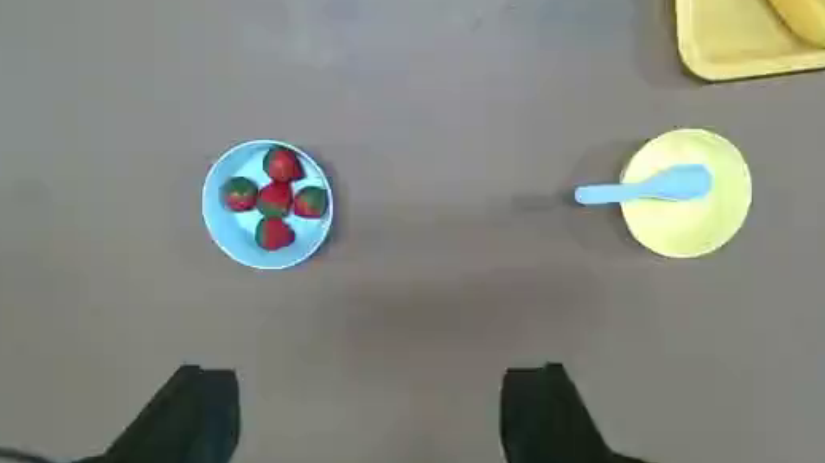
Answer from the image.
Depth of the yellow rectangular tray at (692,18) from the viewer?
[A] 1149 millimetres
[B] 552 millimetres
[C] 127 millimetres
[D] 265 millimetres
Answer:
B
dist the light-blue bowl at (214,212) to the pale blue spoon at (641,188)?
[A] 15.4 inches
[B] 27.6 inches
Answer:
A
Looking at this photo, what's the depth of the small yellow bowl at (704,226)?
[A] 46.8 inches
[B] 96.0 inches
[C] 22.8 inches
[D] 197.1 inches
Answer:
C
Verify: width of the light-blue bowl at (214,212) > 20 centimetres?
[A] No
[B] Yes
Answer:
A
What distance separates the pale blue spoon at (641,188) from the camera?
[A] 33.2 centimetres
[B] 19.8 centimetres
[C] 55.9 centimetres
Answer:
C
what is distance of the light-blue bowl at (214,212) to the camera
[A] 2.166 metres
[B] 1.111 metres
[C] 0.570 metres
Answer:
C
